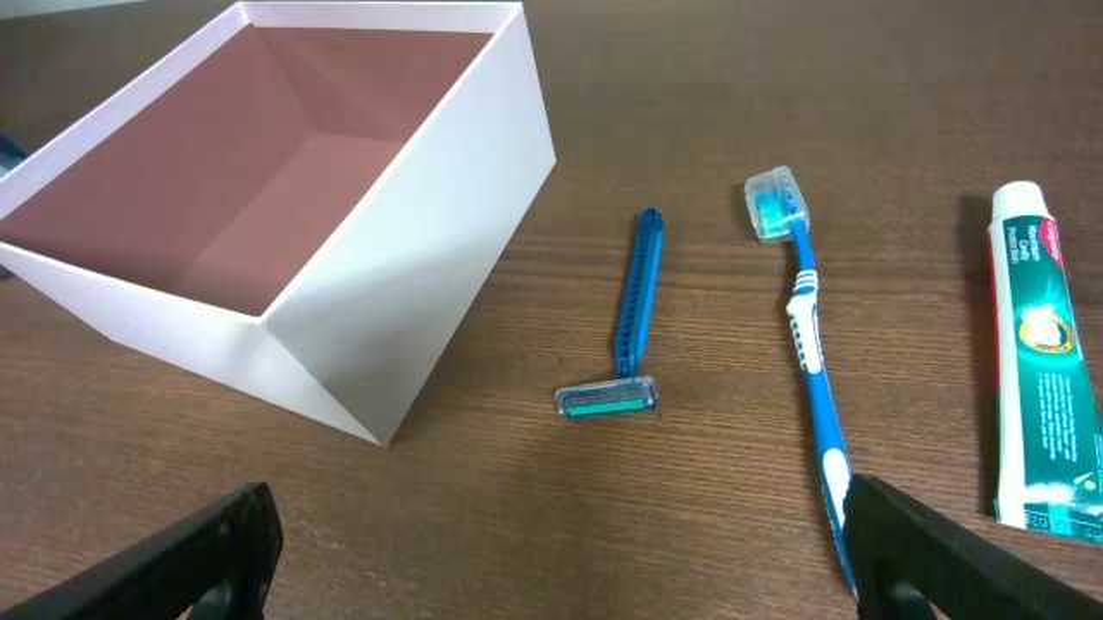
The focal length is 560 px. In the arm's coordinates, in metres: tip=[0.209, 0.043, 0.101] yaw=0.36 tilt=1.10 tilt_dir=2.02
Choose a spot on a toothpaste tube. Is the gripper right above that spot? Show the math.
Toothpaste tube: pixel (1052, 440)
Spot straight below the gripper: below the picture
Offset right in the picture ≈ 0.144 m
Offset up in the picture ≈ 0.045 m
Picture right, in the arm's axes = (cos(yaw), sin(yaw)) = (cos(0.36), sin(0.36)) = (0.936, 0.352)
Picture up, in the arm's axes = (-sin(yaw), cos(yaw)) = (-0.352, 0.936)
Move = offset right × picture right + offset up × picture up = 0.144 × (0.936, 0.352) + 0.045 × (-0.352, 0.936) = (0.119, 0.093) m
Target = tip + move = (0.209, 0.043) + (0.119, 0.093) = (0.328, 0.136) m
Distance to move = √(0.119² + 0.093²) = 0.151 m
Lined up (within 0.02 m)? 0.151 ≥ 0.02, so no
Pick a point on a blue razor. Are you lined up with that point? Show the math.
Blue razor: pixel (626, 395)
Spot straight below the gripper: below the picture
Offset right in the picture ≈ 0.014 m
Offset up in the picture ≈ 0.076 m
Picture right, in the arm's axes = (cos(yaw), sin(yaw)) = (cos(0.36), sin(0.36)) = (0.936, 0.352)
Picture up, in the arm's axes = (-sin(yaw), cos(yaw)) = (-0.352, 0.936)
Move = offset right × picture right + offset up × picture up = 0.014 × (0.936, 0.352) + 0.076 × (-0.352, 0.936) = (-0.014, 0.076) m
Target = tip + move = (0.209, 0.043) + (-0.014, 0.076) = (0.195, 0.119) m
Distance to move = √((-0.014)² + 0.076²) = 0.077 m
Lined up (within 0.02 m)? 0.077 ≥ 0.02, so no
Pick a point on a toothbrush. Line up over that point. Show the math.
Toothbrush: pixel (776, 200)
Spot straight below the gripper: below the picture
Offset right in the picture ≈ 0.090 m
Offset up in the picture ≈ 0.169 m
Picture right, in the arm's axes = (cos(yaw), sin(yaw)) = (cos(0.36), sin(0.36)) = (0.936, 0.352)
Picture up, in the arm's axes = (-sin(yaw), cos(yaw)) = (-0.352, 0.936)
Move = offset right × picture right + offset up × picture up = 0.090 × (0.936, 0.352) + 0.169 × (-0.352, 0.936) = (0.025, 0.190) m
Target = tip + move = (0.209, 0.043) + (0.025, 0.190) = (0.234, 0.233) m
Distance to move = √(0.025² + 0.190²) = 0.192 m
Already lined up (within 0.02 m)? 0.192 ≥ 0.02, so no
